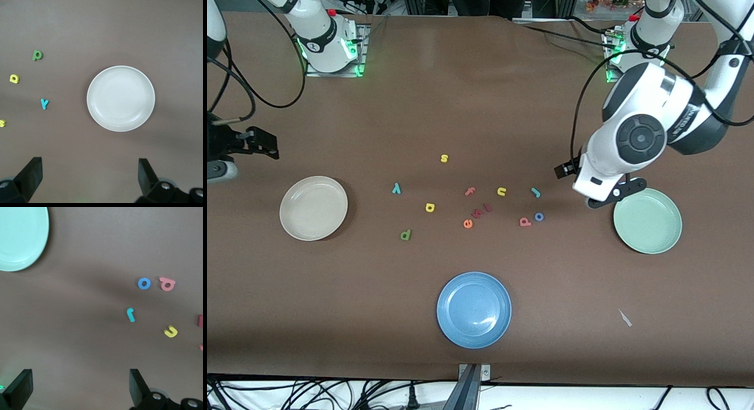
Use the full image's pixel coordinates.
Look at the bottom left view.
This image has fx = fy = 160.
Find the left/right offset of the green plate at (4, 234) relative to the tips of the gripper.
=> 0.173 metres left
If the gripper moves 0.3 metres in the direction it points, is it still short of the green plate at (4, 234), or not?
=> nope
